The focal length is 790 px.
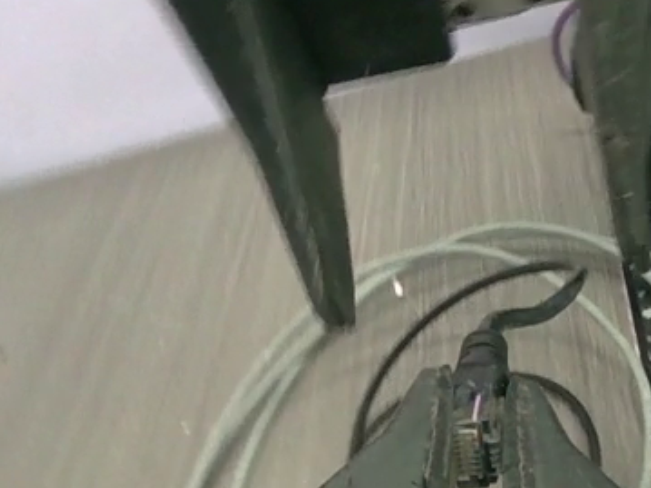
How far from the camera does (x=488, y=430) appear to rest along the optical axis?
4.30 inches

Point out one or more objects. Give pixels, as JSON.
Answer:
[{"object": "grey cable", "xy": [456, 244]}]

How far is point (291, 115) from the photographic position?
17.7cm

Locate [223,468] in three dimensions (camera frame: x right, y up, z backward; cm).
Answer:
(-5.9, -13.5, -48.1)

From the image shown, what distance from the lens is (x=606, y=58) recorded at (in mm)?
151

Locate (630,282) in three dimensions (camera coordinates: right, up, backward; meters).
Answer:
(0.184, -0.022, -0.452)

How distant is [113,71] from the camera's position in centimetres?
83.8

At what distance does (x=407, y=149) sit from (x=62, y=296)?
1.013 ft

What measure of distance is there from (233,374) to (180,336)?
0.235ft

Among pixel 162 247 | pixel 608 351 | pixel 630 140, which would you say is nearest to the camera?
pixel 630 140

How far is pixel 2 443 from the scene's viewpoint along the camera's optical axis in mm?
587

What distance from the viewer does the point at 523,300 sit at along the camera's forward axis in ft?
1.564

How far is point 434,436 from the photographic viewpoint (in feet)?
0.346

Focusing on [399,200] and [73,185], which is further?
[73,185]

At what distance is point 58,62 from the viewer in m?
0.841

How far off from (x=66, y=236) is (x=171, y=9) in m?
0.640

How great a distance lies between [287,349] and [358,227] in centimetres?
11.9

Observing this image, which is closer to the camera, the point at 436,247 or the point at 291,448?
the point at 291,448
